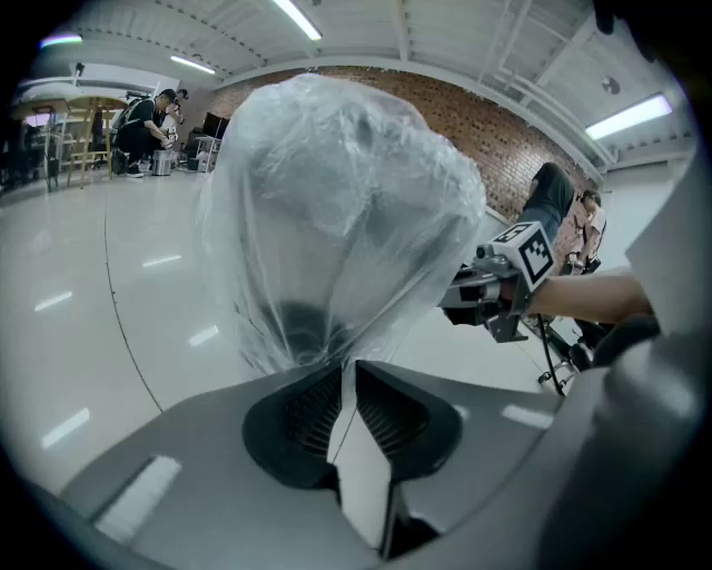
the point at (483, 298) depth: 178 mm
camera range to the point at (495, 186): 1539 mm
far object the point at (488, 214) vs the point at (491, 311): the point at (488, 214)
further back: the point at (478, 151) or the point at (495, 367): the point at (478, 151)
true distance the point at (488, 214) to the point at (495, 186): 689 mm
